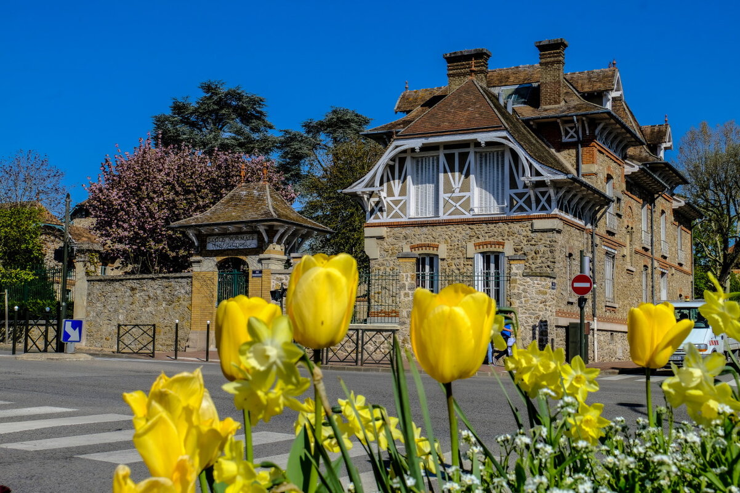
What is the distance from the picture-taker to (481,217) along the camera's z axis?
25.3 meters

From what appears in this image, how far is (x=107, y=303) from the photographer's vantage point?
2798 cm

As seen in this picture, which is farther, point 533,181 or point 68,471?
point 533,181

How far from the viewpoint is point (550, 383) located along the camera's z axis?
90.7 inches

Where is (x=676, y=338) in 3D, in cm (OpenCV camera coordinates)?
(76, 23, 203)

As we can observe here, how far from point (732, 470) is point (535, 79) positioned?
3015 cm

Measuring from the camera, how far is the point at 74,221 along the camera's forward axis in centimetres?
5394

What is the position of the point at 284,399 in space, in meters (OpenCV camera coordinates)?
(-0.15, 0.27, 1.46)

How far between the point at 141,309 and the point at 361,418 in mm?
26210

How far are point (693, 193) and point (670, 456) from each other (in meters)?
44.5

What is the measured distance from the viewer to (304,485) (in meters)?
1.68

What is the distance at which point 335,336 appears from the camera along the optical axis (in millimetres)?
1553

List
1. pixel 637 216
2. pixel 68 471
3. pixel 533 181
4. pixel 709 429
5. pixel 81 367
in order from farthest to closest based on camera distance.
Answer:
1. pixel 637 216
2. pixel 533 181
3. pixel 81 367
4. pixel 68 471
5. pixel 709 429

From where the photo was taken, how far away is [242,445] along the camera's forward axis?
146 centimetres

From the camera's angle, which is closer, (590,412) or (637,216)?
(590,412)

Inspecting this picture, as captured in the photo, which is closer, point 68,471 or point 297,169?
point 68,471

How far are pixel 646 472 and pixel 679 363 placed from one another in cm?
1883

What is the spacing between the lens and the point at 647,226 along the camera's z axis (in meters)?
34.8

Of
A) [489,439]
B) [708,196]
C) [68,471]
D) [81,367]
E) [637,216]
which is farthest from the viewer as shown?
[708,196]

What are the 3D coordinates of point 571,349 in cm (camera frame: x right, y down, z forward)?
(538, 275, 2188)

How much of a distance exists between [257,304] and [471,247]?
23.8m

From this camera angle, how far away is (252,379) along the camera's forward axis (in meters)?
1.36

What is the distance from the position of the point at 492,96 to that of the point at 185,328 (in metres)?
13.0
